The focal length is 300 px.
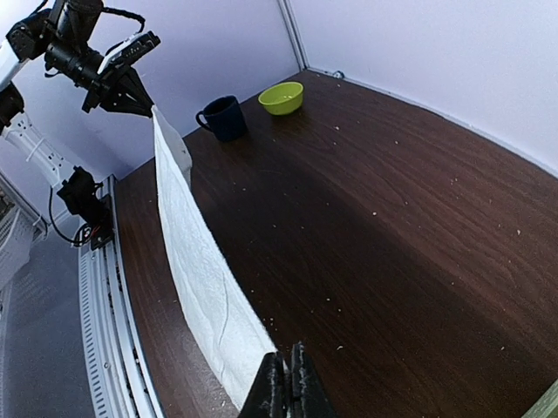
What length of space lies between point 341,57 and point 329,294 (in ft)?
2.233

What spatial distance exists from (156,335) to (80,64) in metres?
0.420

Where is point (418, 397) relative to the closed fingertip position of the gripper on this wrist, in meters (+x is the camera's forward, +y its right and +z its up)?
(0.156, 0.142, -0.149)

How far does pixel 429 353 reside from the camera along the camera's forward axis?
0.905 feet

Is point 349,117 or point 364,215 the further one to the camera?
point 349,117

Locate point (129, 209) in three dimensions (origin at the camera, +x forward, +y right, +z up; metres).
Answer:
(0.653, -0.373, -0.005)

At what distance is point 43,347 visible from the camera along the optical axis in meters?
0.428

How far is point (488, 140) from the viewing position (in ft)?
1.489

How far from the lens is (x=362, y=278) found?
0.369 m

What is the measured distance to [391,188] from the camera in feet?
1.492

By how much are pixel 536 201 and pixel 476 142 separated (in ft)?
0.546

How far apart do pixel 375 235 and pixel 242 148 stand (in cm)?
38.3

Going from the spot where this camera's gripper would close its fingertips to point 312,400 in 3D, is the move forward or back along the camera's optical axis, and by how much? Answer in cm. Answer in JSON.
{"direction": "back", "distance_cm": 2.9}

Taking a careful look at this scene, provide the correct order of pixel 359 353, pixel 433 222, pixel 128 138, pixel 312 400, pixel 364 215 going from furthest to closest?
pixel 128 138
pixel 364 215
pixel 433 222
pixel 359 353
pixel 312 400

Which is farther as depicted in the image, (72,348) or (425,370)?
(72,348)

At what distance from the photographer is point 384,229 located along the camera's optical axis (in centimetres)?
40.8

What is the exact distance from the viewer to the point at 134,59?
0.339 m

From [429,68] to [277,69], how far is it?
53.8 cm

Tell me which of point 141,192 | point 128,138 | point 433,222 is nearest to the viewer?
point 433,222

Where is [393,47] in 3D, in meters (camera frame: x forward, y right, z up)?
(0.574, 0.251, 0.364)

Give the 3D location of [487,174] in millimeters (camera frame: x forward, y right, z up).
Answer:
(408, 339, 54)

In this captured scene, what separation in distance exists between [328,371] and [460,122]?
0.532m

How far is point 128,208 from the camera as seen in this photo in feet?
2.146

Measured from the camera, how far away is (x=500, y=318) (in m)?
0.268

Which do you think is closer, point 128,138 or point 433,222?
point 433,222

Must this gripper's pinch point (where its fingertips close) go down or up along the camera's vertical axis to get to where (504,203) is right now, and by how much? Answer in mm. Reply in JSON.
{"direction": "up", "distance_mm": 61}

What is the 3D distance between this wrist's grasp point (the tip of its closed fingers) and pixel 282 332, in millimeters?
279
